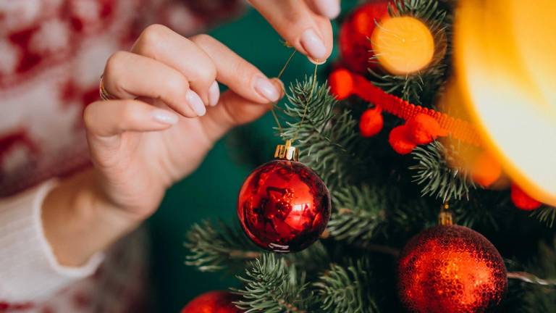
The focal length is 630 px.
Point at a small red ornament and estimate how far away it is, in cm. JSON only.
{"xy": [284, 203], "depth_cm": 32.4}
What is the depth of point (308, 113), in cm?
35.7
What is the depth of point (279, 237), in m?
0.33
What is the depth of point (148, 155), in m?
0.47
